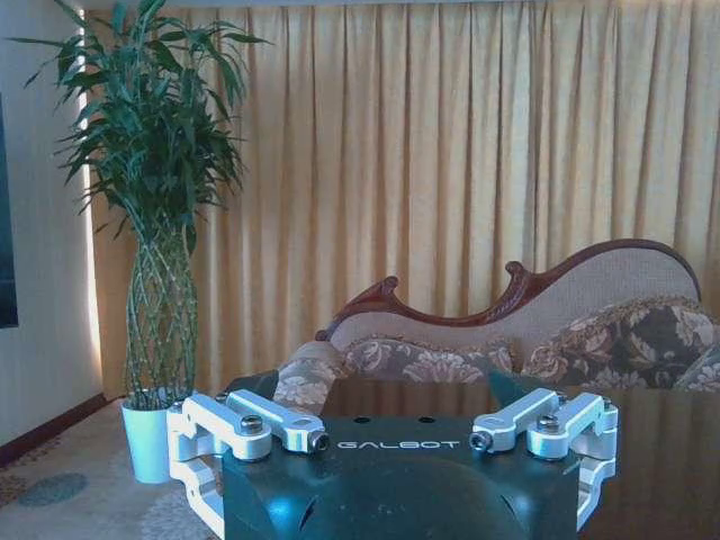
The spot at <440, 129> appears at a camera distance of 2.45 m.
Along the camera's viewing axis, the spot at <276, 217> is 2.56 m out.
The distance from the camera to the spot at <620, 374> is 1.66 m.
